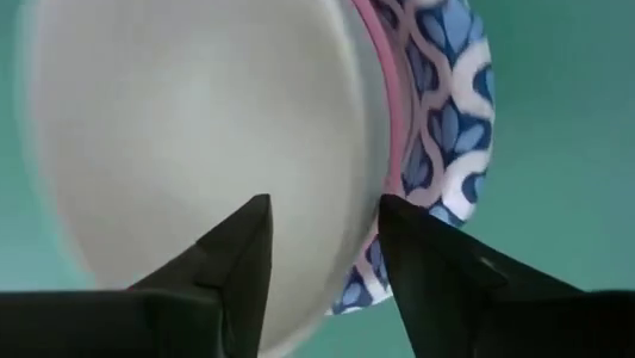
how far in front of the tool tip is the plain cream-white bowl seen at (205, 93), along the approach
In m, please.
~0.066 m
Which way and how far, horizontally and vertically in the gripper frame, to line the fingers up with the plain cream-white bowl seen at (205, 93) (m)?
left by 0.046 m / up by 0.021 m
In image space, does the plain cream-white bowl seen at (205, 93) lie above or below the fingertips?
above
